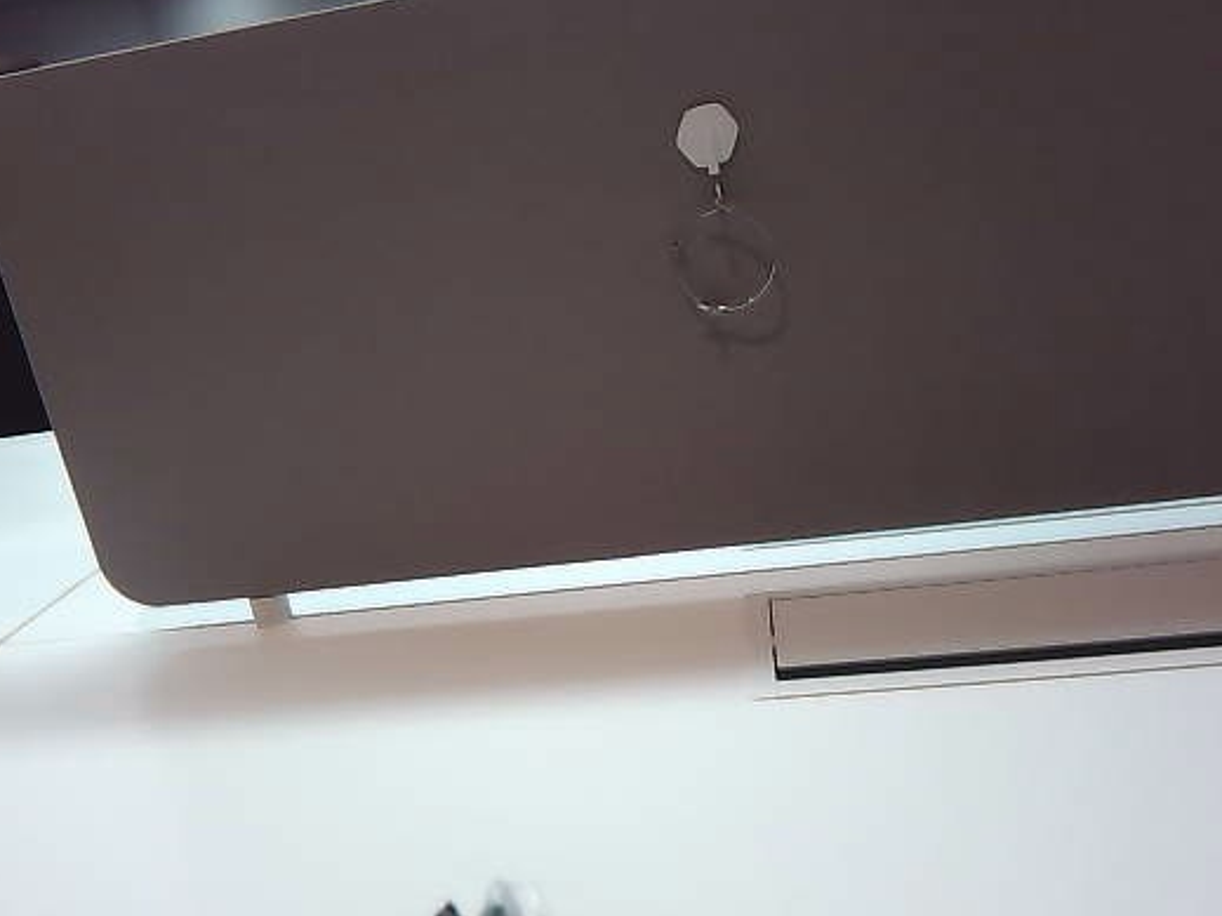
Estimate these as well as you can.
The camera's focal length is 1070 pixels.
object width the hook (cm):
3.0
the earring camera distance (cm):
57.3
